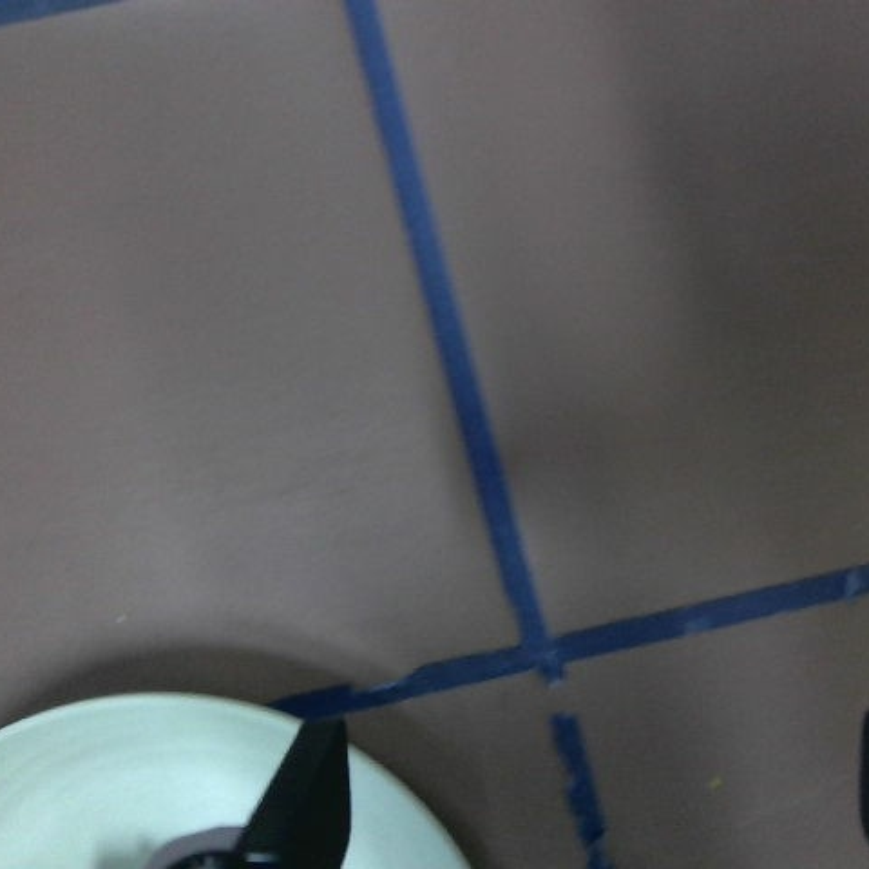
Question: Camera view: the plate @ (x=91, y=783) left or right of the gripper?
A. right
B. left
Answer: B

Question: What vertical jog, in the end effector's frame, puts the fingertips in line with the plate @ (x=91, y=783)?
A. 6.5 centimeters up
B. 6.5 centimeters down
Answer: B

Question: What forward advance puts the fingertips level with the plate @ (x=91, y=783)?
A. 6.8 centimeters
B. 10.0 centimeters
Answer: B

